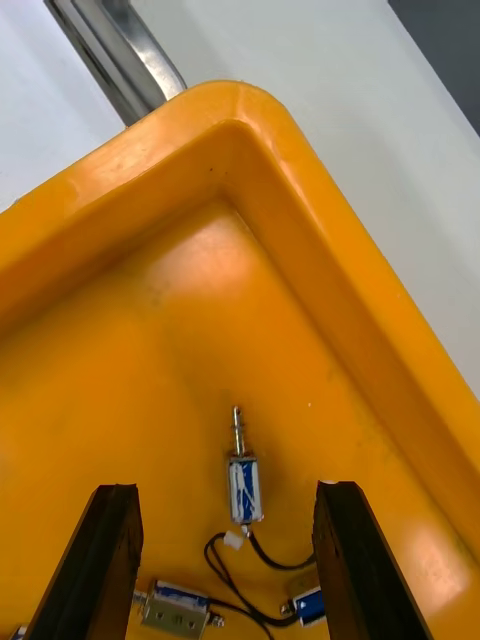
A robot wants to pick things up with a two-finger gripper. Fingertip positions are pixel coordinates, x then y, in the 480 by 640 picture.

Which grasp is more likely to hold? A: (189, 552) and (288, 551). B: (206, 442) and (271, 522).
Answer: B

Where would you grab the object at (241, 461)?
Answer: [[202, 464], [276, 455]]

